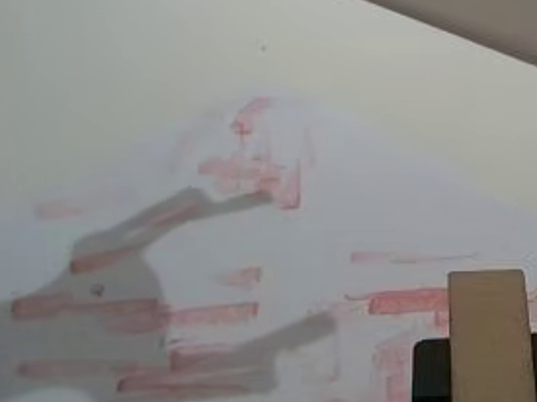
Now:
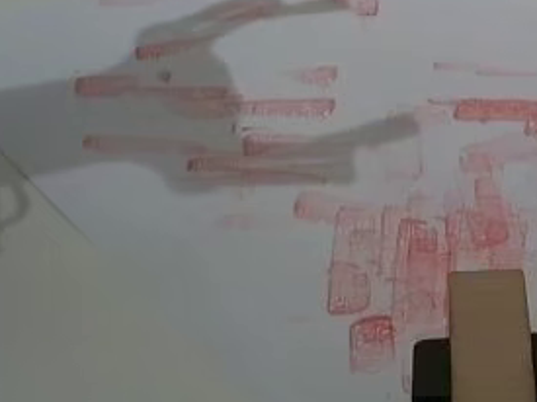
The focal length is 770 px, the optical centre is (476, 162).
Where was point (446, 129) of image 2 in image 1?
[361, 326]
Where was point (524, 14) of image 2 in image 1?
[437, 194]
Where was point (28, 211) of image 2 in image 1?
out of view
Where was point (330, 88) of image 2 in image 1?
[254, 291]
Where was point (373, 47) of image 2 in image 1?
[295, 243]
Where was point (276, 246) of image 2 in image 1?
out of view
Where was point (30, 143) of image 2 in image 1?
out of view
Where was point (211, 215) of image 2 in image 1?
out of view
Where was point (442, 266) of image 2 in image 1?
out of view
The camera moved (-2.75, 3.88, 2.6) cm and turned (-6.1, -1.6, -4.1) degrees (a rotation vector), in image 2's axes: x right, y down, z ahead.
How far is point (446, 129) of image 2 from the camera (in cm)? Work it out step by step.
Same point in image 1: (361, 326)
Lens distortion: small
Corrected for the turn = (361, 326) rotated by (6.1, 1.6, 4.1) degrees = (376, 234)
Parallax in y = 234 − 129 = 105 px
Pixels from centre = 234 − 162 = 72 px
Depth = (focal length × move down − pixels from centre × move ahead) ÷ parallax = (770 × 3.88 − 72 × 2.6) ÷ 105 = (2987.6 − 187.2) ÷ 105 = 2800.4 ÷ 105 = 26.7 cm
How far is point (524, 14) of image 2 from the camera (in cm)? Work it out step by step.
Same point in image 1: (437, 194)
Lens distortion: small
Corrected for the turn = (437, 194) rotated by (6.1, 1.6, 4.1) degrees = (459, 110)
Parallax in y = 110 − 14 = 96 px
Pixels from centre = 110 − 162 = -52 px
Depth = (focal length × move down − pixels from centre × move ahead) ÷ parallax = (770 × 3.88 − (-52) × 2.6) ÷ 96 = (2987.6 − (-135.2)) ÷ 96 = 3122.8 ÷ 96 = 32.5 cm
